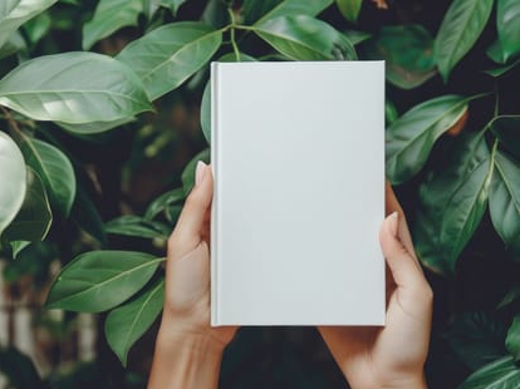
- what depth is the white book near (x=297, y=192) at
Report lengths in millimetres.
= 876
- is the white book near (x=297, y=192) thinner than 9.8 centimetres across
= nope
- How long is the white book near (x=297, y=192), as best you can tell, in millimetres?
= 214
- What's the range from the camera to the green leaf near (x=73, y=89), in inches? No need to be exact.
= 33
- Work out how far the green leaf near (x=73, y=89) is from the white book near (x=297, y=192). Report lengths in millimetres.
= 202
